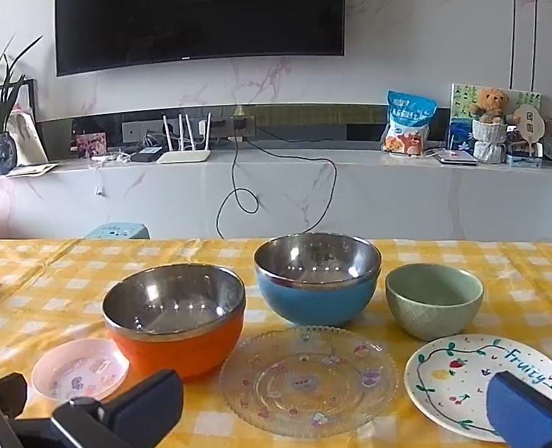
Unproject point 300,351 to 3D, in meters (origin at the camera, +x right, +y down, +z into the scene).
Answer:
(0.022, 0.118, 0.429)

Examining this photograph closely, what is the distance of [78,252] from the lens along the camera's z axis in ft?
2.260

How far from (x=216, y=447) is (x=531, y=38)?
1.937 meters

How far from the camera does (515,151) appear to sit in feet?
5.520

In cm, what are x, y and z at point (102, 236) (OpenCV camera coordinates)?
(-57.7, 3.2, 149.5)

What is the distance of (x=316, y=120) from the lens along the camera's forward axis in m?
1.879

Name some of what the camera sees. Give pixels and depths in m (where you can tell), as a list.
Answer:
- orange bowl (177, 326)
- white plate (460, 374): 0.375 m
- pink dish (78, 370): 0.404 m
- green bowl (433, 301)
- glass plate (309, 381)
- blue bowl (317, 287): 0.414 m

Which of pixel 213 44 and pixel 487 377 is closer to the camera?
pixel 487 377

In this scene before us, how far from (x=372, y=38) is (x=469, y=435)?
169.4 centimetres

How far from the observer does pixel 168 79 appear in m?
1.875

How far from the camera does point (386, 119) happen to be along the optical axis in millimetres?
1848

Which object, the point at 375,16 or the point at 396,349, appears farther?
the point at 375,16

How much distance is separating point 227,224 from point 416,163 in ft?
2.397

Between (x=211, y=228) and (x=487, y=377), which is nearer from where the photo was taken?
(x=487, y=377)

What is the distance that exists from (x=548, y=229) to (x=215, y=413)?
5.544 ft

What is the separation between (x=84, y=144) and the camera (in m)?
2.023

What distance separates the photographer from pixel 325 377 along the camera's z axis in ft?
1.289

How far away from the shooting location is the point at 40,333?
1.543 ft
